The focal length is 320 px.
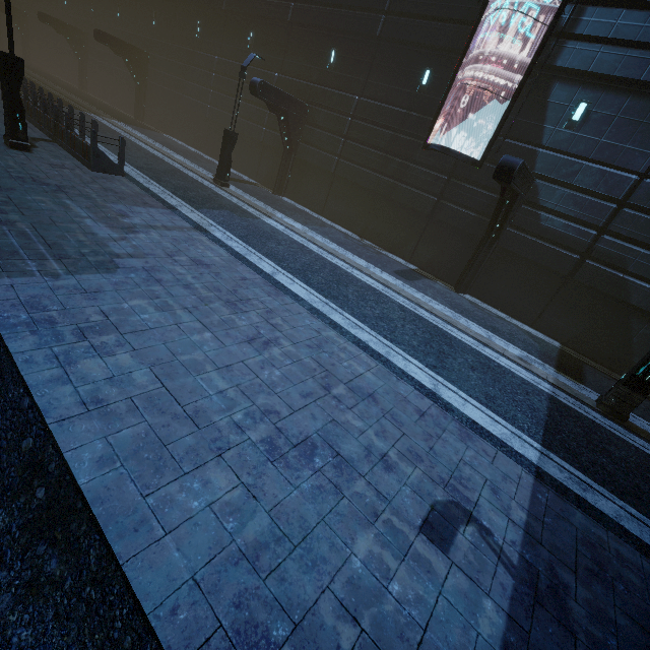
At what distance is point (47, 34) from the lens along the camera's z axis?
36.6 metres

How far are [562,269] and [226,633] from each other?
568 inches

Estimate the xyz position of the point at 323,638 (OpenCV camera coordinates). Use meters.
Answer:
(-0.01, 2.51, 2.60)

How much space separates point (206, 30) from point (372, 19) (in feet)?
43.9

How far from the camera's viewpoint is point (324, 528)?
3.35m

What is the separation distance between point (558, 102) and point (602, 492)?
42.4 feet

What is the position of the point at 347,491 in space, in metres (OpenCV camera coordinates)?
(0.27, 1.96, 3.83)

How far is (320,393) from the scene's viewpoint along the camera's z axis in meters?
5.17

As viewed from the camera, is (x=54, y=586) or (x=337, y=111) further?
(x=337, y=111)

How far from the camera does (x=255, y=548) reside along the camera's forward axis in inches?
117

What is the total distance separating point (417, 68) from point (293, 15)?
835 centimetres

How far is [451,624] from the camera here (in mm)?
3002

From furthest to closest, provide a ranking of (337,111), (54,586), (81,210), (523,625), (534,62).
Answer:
(337,111) → (534,62) → (81,210) → (523,625) → (54,586)

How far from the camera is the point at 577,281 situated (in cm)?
1207

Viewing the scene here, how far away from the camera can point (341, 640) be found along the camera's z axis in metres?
2.63

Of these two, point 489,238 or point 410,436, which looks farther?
point 489,238

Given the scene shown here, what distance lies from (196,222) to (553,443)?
35.3ft

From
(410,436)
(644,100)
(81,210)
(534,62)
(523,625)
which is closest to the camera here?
(523,625)

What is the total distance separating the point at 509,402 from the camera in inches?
279

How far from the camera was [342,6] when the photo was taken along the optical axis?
51.2 feet

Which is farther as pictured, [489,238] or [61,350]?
[489,238]

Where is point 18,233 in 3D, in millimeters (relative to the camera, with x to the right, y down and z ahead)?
(-5797, -1740, 6152)

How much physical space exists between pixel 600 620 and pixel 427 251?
1372cm
